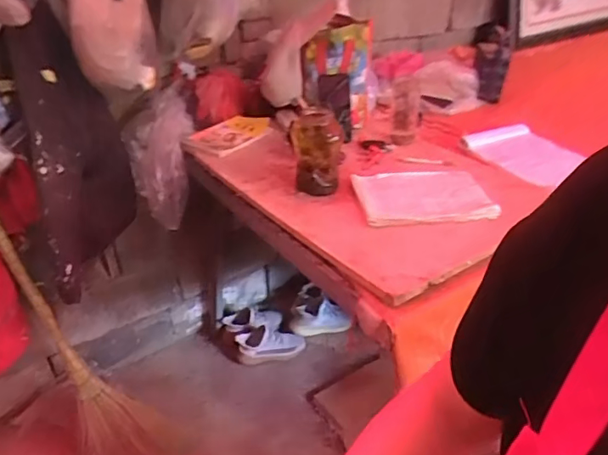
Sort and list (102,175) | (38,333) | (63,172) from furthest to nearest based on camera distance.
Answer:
(38,333), (102,175), (63,172)

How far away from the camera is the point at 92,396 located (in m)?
1.441

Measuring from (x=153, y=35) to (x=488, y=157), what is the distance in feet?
2.832

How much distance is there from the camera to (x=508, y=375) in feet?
1.229

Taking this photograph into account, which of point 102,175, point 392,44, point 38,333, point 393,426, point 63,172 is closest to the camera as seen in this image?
point 393,426

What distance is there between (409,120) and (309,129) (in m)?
0.488

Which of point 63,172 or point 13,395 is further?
point 13,395

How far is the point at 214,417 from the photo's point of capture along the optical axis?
5.036 ft

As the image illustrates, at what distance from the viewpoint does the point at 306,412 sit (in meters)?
1.608

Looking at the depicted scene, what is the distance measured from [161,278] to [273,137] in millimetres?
692

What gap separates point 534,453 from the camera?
0.840 ft

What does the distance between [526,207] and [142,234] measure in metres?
1.094

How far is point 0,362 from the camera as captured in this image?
1374 millimetres

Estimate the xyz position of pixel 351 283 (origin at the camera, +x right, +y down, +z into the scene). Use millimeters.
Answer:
(82, 95, 896)

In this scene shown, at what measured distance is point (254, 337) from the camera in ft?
5.905

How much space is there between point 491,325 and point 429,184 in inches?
31.77

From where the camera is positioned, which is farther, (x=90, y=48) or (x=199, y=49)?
(x=199, y=49)

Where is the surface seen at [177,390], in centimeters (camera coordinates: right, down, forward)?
(-39.4, 50.9, 164.1)

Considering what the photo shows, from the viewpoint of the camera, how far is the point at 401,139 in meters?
1.395

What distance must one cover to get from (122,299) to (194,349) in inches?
12.43

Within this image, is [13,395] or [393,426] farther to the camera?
[13,395]

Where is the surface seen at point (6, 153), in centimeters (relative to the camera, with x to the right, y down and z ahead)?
(-64.3, -16.0, 113.3)

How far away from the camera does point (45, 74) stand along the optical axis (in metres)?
1.129
